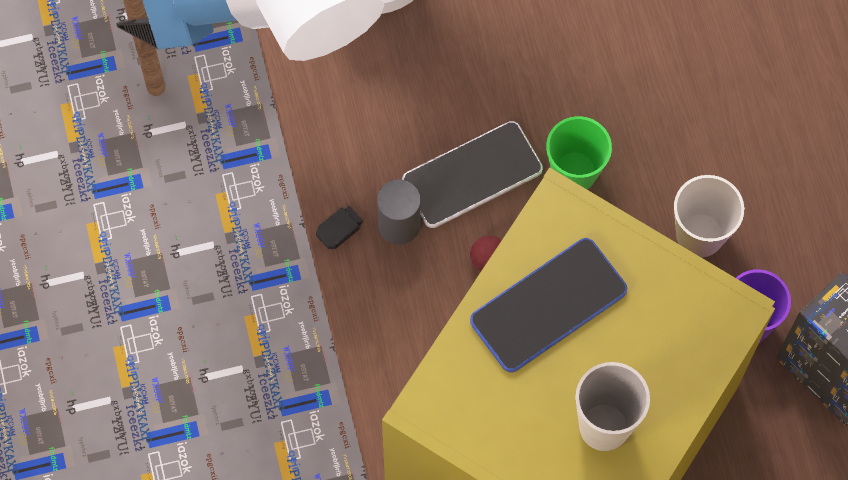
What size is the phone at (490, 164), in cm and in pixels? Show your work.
Actual size ~ 13.2 cm
Endpoints: (421, 199), (530, 145)
Apparent size = sqrt((530 - 421)**2 + (199 - 145)**2) = 122 px
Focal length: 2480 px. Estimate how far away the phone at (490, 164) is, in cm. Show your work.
Distance from the camera = focal length * actual size / apparent size = 2480 * 13.2 / 122 = 268.3 cm
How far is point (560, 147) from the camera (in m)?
2.634
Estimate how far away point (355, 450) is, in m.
3.508
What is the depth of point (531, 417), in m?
2.275
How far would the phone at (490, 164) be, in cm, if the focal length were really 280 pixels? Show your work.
Distance from the camera = focal length * actual size / apparent size = 280 * 13.2 / 122 = 30.3 cm
